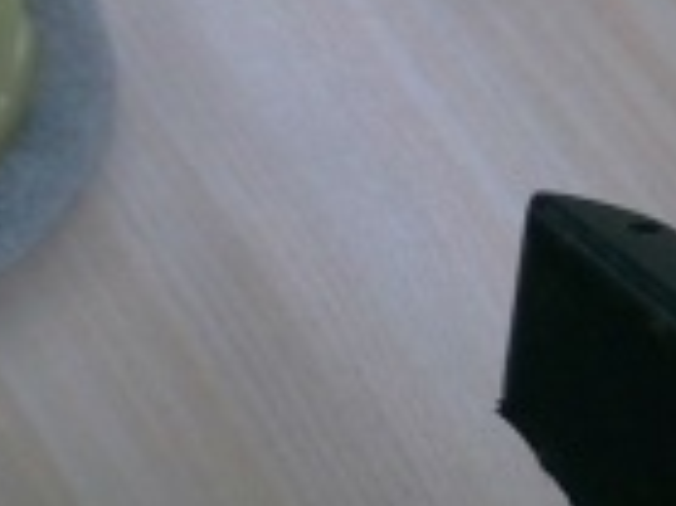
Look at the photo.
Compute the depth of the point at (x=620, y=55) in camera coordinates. 7.3 inches
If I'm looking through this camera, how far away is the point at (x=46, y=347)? 6.6 inches
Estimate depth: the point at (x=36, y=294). 6.5 inches
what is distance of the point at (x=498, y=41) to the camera 7.1 inches
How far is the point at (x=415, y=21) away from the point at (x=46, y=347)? 3.2 inches
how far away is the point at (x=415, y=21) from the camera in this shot 7.0 inches
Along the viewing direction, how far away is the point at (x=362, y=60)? 6.9 inches
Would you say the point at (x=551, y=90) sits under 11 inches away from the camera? Yes
